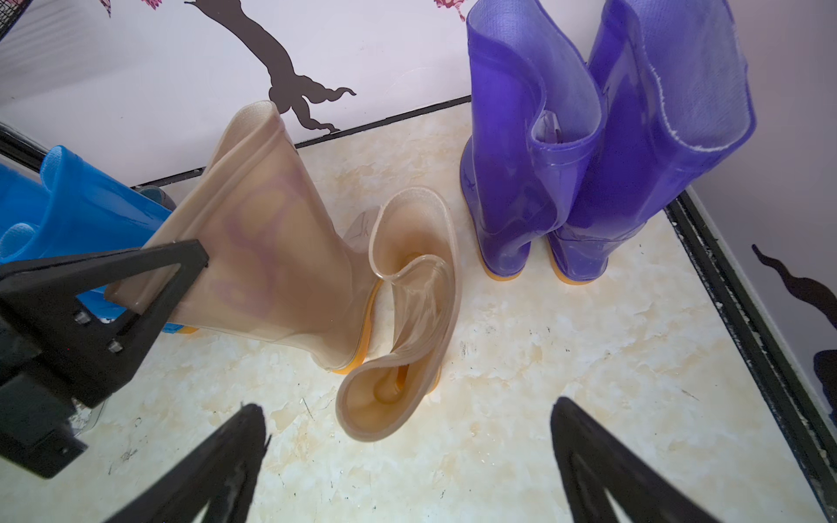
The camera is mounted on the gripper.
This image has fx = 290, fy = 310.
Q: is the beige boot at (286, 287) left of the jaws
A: yes
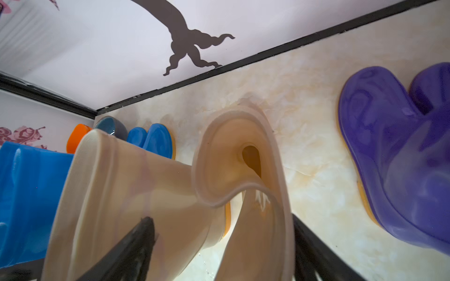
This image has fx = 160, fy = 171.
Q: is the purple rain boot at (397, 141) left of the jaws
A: no
